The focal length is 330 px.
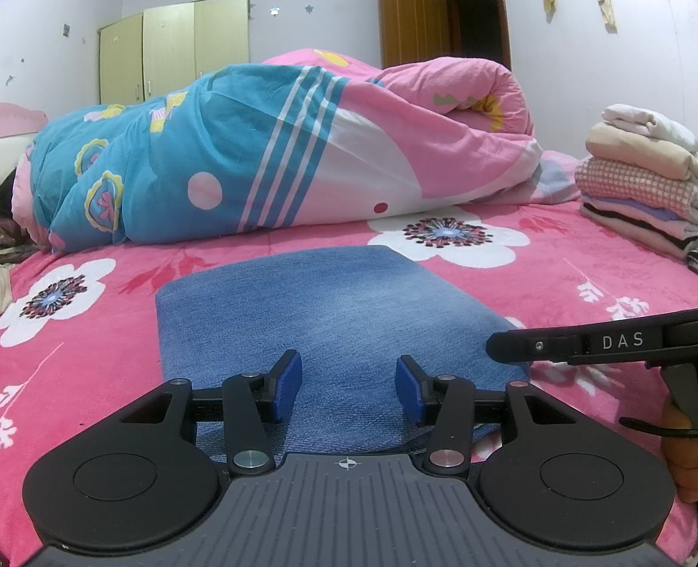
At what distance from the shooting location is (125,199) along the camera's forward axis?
18.26 inches

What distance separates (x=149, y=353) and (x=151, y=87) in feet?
6.857

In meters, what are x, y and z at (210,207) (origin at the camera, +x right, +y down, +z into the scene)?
(-0.201, -0.112, 0.446)

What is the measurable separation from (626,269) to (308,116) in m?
0.482

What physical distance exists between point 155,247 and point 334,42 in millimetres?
2354

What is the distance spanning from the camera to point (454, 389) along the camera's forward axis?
0.297ft

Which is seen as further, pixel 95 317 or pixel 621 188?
pixel 621 188

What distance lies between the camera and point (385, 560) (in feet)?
0.119

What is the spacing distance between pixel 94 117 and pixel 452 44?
2786mm

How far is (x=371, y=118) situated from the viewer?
0.415 metres

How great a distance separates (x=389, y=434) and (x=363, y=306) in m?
0.100

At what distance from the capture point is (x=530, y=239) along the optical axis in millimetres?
440

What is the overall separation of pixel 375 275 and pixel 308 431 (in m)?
0.152

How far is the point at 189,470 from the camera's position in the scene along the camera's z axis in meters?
0.053

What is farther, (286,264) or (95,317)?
(95,317)

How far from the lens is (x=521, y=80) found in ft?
5.424

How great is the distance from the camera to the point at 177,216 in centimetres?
45.6

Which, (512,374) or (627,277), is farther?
(627,277)

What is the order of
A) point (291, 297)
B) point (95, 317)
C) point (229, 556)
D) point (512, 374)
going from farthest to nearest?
point (95, 317)
point (291, 297)
point (512, 374)
point (229, 556)

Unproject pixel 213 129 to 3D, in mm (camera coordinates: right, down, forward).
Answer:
(-195, -222, 413)

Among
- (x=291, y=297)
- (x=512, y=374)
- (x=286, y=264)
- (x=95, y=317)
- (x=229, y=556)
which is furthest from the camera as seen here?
(x=95, y=317)

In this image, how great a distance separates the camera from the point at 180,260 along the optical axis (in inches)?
17.13

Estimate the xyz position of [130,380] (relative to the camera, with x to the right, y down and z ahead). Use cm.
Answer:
(-16.8, 7.4, 20.7)
